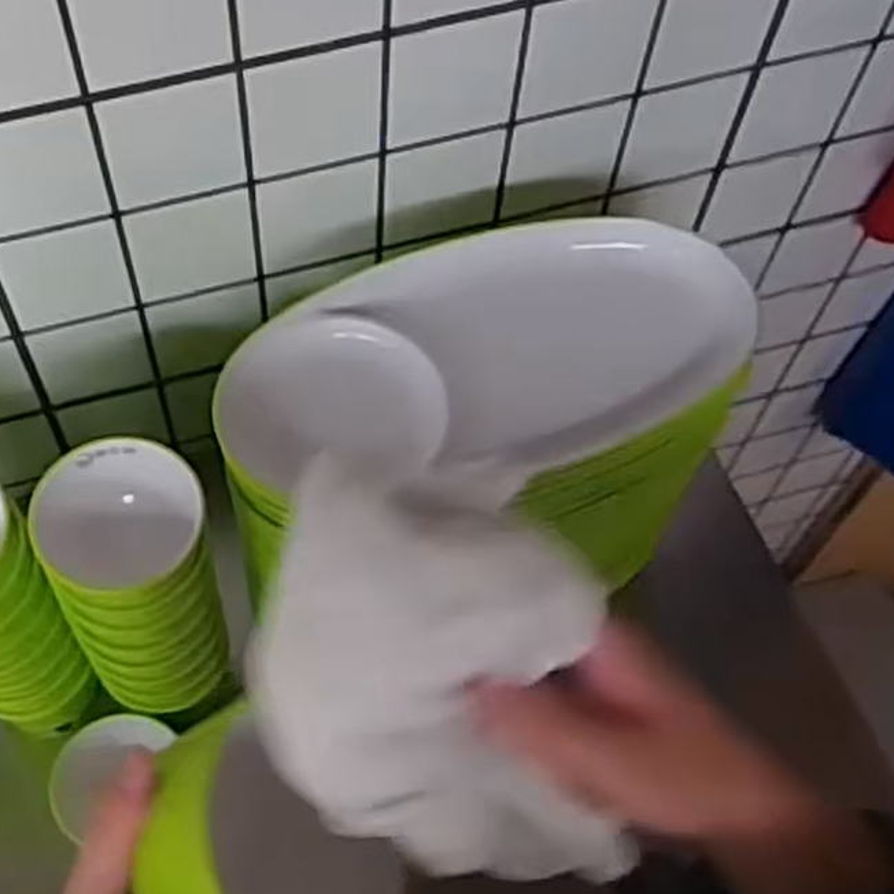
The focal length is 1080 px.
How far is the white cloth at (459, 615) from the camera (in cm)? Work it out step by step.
Endpoints: (440, 483), (440, 876)
Real span ≈ 14.2 cm
Span in pixels = 876 − 483 = 393 px
Depth = focal length × real span / span in pixels = 1080 × 14.2 / 393 = 39.0 cm
